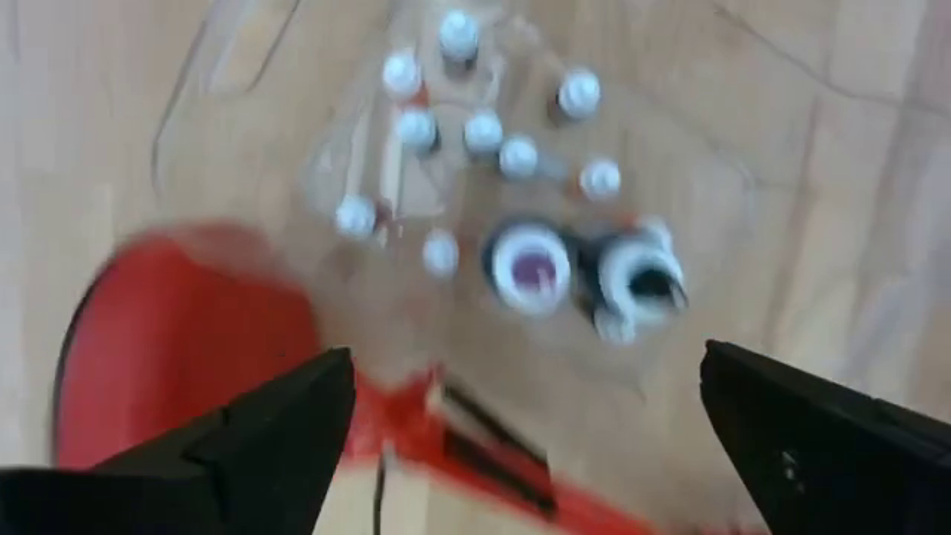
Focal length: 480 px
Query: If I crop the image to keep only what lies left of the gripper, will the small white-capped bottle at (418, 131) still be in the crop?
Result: yes
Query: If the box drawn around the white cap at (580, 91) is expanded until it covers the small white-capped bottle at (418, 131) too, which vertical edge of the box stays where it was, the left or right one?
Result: right
